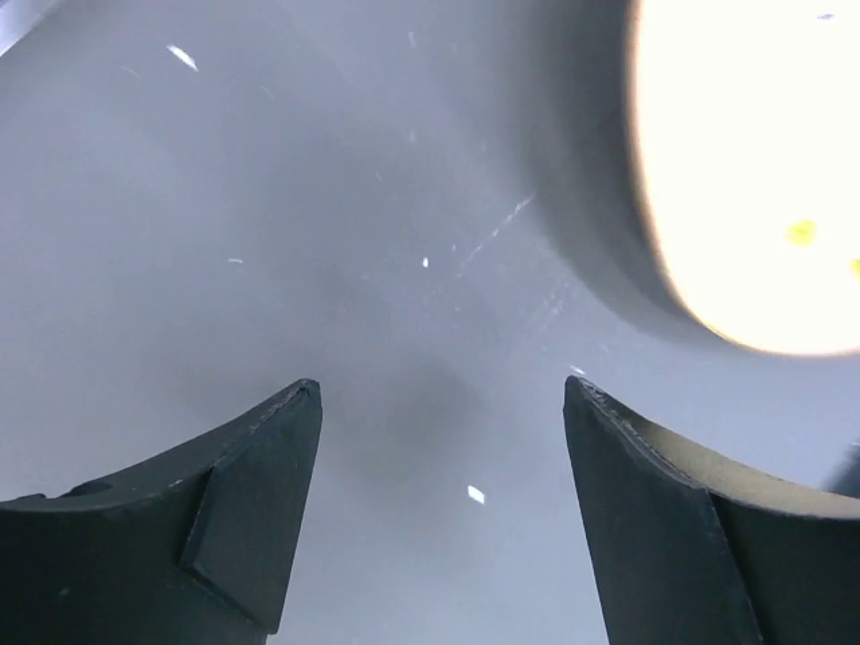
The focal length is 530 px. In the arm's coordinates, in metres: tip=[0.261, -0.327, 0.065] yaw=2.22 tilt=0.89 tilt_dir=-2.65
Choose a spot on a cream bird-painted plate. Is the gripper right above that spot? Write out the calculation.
Cream bird-painted plate: pixel (762, 70)
Where the gripper would land: (416, 374)
Gap right in the image ≈ 0.138 m
Gap up in the image ≈ 0.120 m
Image right, in the arm's axes = (cos(yaw), sin(yaw)) = (cos(2.22), sin(2.22)) = (-0.605, 0.797)
Image up, in the arm's axes = (-sin(yaw), cos(yaw)) = (-0.797, -0.605)
Move = gap right × image right + gap up × image up = 0.138 × (-0.605, 0.797) + 0.120 × (-0.797, -0.605) = (-0.179, 0.037) m
Goal = tip + move = (0.261, -0.327) + (-0.179, 0.037) = (0.082, -0.290) m
Distance to move = √((-0.179)² + 0.037²) = 0.183 m
Lined up (within 0.02 m)? 0.183 ≥ 0.02, so no
